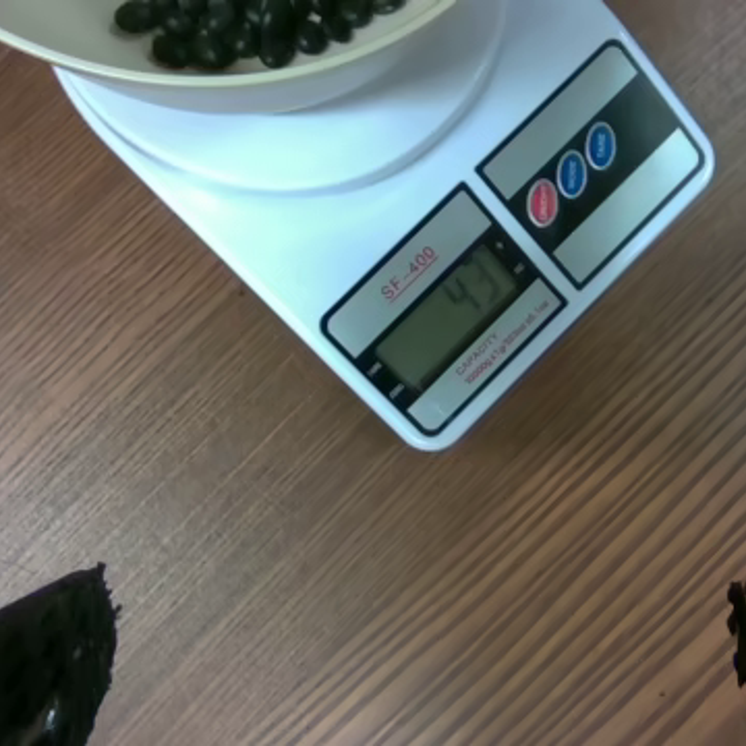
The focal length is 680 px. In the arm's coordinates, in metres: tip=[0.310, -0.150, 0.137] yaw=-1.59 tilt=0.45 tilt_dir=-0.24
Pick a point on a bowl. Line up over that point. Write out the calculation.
Bowl: pixel (307, 85)
Where the gripper would land: (394, 458)
Error right in the picture ≈ -0.023 m
Error up in the picture ≈ 0.095 m
Picture right, in the arm's axes = (cos(yaw), sin(yaw)) = (cos(-1.59), sin(-1.59)) = (-0.019, -1.000)
Picture up, in the arm's axes = (-sin(yaw), cos(yaw)) = (1.000, -0.019)
Move = error right × picture right + error up × picture up = -0.023 × (-0.019, -1.000) + 0.095 × (1.000, -0.019) = (0.095, 0.021) m
New position = tip + move = (0.310, -0.150) + (0.095, 0.021) = (0.405, -0.129) m
Distance to move = √(0.095² + 0.021²) = 0.097 m
Already lined up (within 0.02 m)? 0.097 ≥ 0.02, so no
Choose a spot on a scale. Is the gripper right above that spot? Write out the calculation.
Scale: pixel (432, 210)
Where the gripper would land: (394, 458)
Error right in the picture ≈ 0.010 m
Error up in the picture ≈ 0.084 m
Picture right, in the arm's axes = (cos(yaw), sin(yaw)) = (cos(-1.59), sin(-1.59)) = (-0.019, -1.000)
Picture up, in the arm's axes = (-sin(yaw), cos(yaw)) = (1.000, -0.019)
Move = error right × picture right + error up × picture up = 0.010 × (-0.019, -1.000) + 0.084 × (1.000, -0.019) = (0.084, -0.012) m
New position = tip + move = (0.310, -0.150) + (0.084, -0.012) = (0.394, -0.162) m
Distance to move = √(0.084² + (-0.012)²) = 0.085 m
Lined up (within 0.02 m)? 0.085 ≥ 0.02, so no
